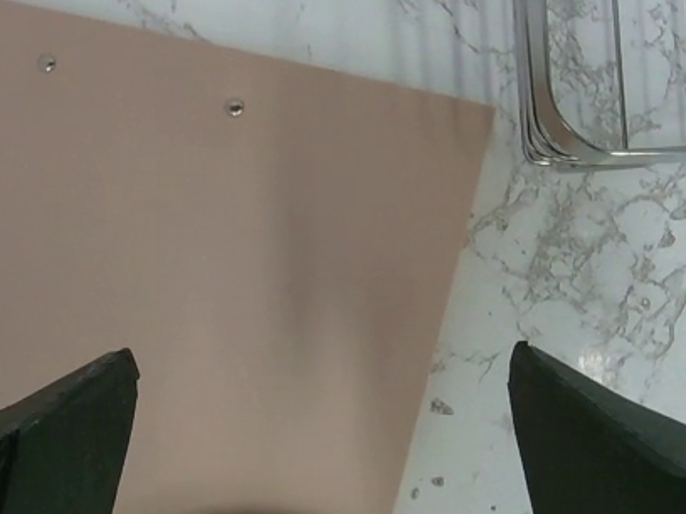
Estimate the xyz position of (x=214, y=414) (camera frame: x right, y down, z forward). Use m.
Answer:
(-0.059, 0.072, 0.297)

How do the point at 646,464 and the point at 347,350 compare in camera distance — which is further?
the point at 347,350

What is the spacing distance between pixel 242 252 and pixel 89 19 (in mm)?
127

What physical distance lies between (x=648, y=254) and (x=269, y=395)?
18.3cm

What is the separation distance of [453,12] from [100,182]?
0.181 metres

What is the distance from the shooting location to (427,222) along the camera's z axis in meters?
0.288

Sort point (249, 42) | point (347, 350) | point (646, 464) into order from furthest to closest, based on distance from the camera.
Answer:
point (249, 42)
point (347, 350)
point (646, 464)

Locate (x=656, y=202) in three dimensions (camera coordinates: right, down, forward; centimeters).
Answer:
(14.2, -2.5, 30.2)

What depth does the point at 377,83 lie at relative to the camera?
289mm

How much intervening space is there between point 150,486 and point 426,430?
131 millimetres

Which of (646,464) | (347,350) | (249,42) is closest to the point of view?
(646,464)

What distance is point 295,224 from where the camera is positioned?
292 mm

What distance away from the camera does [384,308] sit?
0.950 feet

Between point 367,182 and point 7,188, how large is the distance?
0.166 metres

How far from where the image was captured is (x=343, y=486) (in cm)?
29.3

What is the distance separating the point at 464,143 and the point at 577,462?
0.197 meters

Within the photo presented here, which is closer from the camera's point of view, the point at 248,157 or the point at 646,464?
the point at 646,464

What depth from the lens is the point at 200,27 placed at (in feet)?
1.051

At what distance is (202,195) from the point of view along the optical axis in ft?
0.966

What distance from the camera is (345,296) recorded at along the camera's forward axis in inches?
11.44

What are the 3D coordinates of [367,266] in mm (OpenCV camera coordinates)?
(10, 4, 290)

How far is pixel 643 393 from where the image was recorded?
296 mm

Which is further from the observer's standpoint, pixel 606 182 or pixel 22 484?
pixel 606 182
